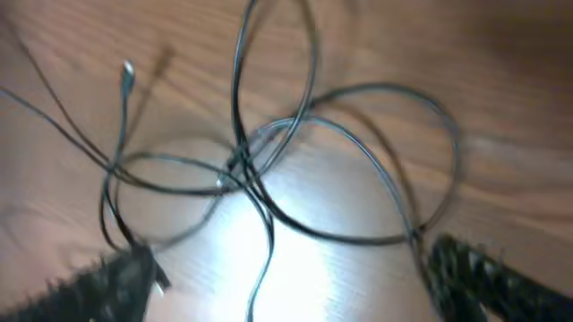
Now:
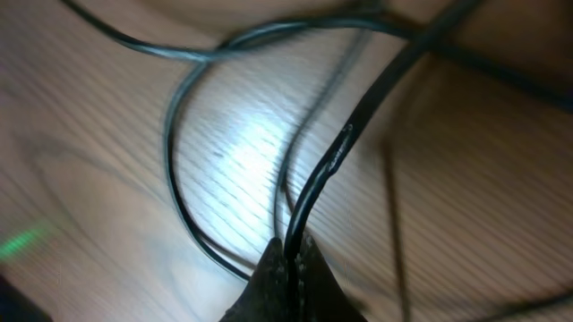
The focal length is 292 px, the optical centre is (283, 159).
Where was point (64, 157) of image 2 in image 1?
[15, 210]
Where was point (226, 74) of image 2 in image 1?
[65, 146]
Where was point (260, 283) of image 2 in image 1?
on the gripper
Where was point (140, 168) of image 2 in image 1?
[46, 202]
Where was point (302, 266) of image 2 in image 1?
on the gripper
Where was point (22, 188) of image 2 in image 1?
out of view
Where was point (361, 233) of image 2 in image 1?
[129, 198]
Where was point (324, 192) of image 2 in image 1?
[110, 184]
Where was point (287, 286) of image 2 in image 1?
on the gripper
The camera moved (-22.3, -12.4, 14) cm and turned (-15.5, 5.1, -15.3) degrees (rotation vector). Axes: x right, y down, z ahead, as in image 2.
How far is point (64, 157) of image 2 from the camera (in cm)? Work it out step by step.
Match in image 1: (15, 210)
Lens distortion: small
With the camera's turn undone = (15, 210) rotated by (15.5, -5.1, 15.3) degrees = (-38, 47)
Disparity in y = 47 − 157 = -110 px
Pixels from centre = 47 − 159 = -112 px
Depth = (focal length × move down − pixels from centre × move ahead) ÷ disparity = (292 × (-12.4) − (-112) × 14) ÷ (-110) = (-3620.8 − (-1568)) ÷ (-110) = -2052.8 ÷ (-110) = 18.7 cm
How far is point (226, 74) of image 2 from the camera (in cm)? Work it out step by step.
Match in image 1: (65, 146)
Lens distortion: small
With the camera's turn undone = (65, 146) rotated by (15.5, -5.1, 15.3) degrees = (25, -12)
Disparity in x = 25 − 226 = -201 px
Pixels from centre = 25 − 283 = -258 px
Depth = (focal length × move right − pixels from centre × move ahead) ÷ disparity = (292 × (-22.3) − (-258) × 14) ÷ (-201) = (-6511.6 − (-3612)) ÷ (-201) = -2899.6 ÷ (-201) = 14.4 cm
